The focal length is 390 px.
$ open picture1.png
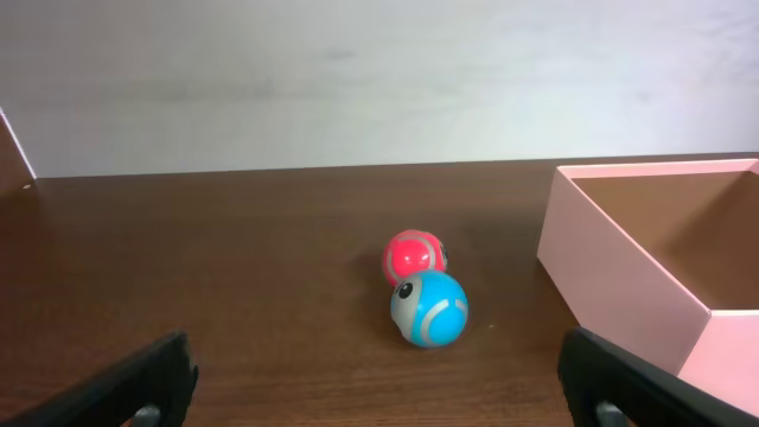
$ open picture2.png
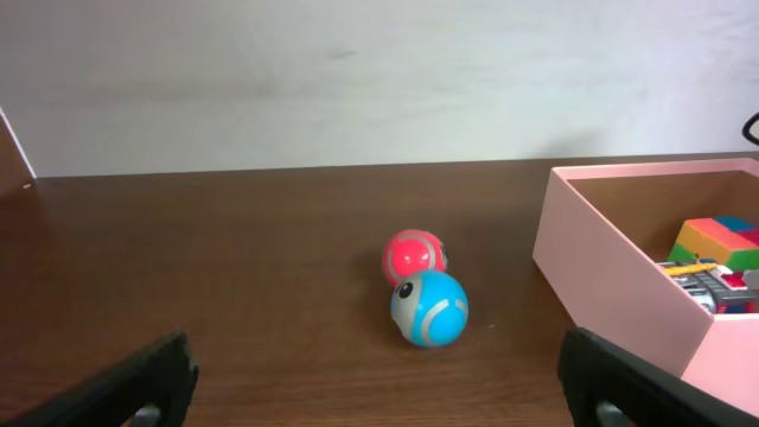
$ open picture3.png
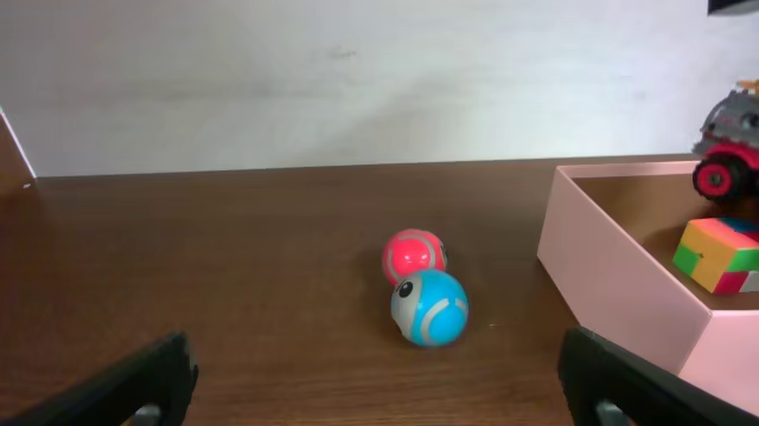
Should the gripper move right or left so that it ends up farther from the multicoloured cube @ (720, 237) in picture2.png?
Left.
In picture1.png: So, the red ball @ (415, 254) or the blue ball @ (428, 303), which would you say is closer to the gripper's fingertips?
The blue ball.
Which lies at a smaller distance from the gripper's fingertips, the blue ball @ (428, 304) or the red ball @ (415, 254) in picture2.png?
The blue ball.
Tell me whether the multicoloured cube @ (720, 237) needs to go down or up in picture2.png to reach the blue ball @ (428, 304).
Down.
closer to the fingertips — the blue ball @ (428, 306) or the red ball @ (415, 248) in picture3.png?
The blue ball.
